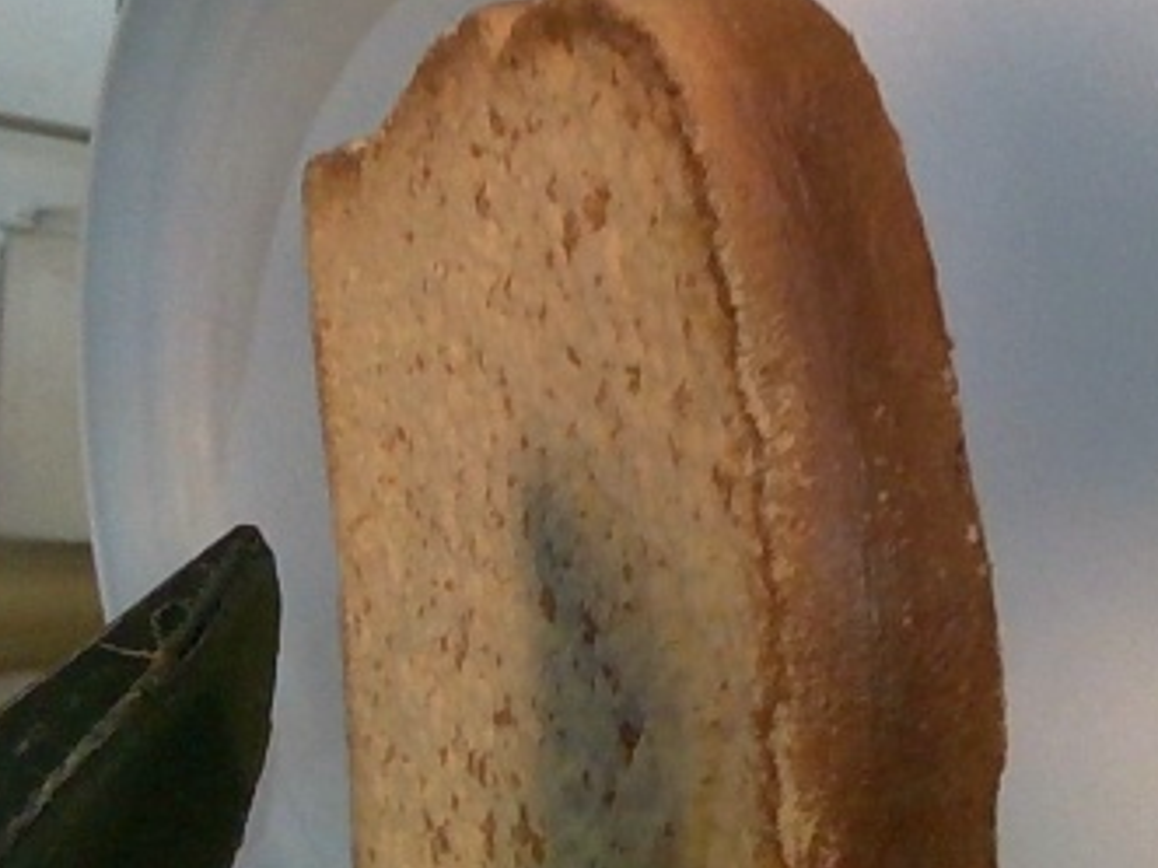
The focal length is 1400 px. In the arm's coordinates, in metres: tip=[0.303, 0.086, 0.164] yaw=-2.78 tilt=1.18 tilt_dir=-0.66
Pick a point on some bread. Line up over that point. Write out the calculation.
Bread: at (634, 537)
Going straight down, the gripper lands at: (843, 586)
Offset right in the image ≈ -0.021 m
Offset up in the image ≈ 0.006 m
Image right, in the arm's axes = (cos(yaw), sin(yaw)) = (cos(-2.78), sin(-2.78)) = (-0.935, -0.354)
Image up, in the arm's axes = (-sin(yaw), cos(yaw)) = (0.354, -0.935)
Move = offset right · image right + offset up · image up = -0.021 · (-0.935, -0.354) + 0.006 · (0.354, -0.935) = (0.022, 0.002) m
New position = tip + move = (0.303, 0.086) + (0.022, 0.002) = (0.325, 0.088) m
Distance to move = √(0.022² + 0.002²) = 0.022 m
Lined up before the move (within 0.02 m)? 0.022 ≥ 0.02, so no
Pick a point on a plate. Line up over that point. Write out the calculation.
Plate: at (229, 190)
Going straight down, the gripper lands at: (843, 586)
Offset right in the image ≈ -0.180 m
Offset up in the image ≈ 0.099 m
Image right, in the arm's axes = (cos(yaw), sin(yaw)) = (cos(-2.78), sin(-2.78)) = (-0.935, -0.354)
Image up, in the arm's axes = (-sin(yaw), cos(yaw)) = (0.354, -0.935)
Move = offset right · image right + offset up · image up = -0.180 · (-0.935, -0.354) + 0.099 · (0.354, -0.935) = (0.203, -0.029) m
New position = tip + move = (0.303, 0.086) + (0.203, -0.029) = (0.506, 0.057) m
Distance to move = √(0.203² + (-0.029)²) = 0.205 m
Lined up before the move (within 0.02 m)? 0.205 ≥ 0.02, so no
